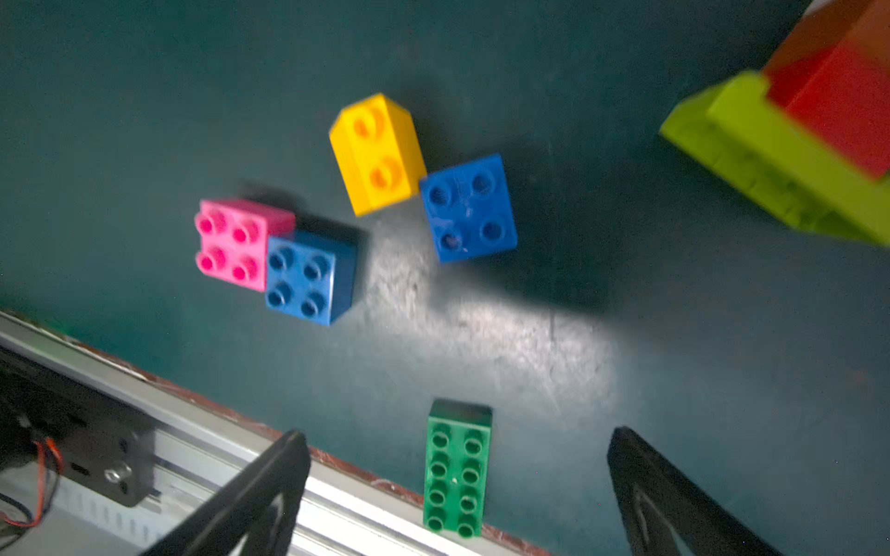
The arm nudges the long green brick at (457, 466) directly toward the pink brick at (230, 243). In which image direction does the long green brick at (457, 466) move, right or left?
Left
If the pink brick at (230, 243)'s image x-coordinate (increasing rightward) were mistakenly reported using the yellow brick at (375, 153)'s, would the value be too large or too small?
Too large
